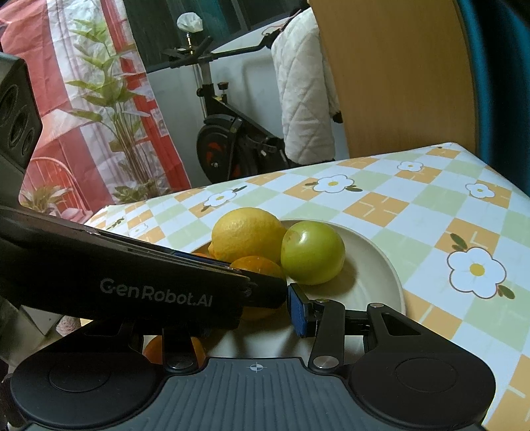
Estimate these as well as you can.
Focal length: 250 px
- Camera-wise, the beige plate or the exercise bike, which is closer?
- The beige plate.
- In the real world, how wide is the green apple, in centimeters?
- Approximately 4.5 centimetres.
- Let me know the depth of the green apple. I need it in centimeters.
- Approximately 15.8 centimetres.
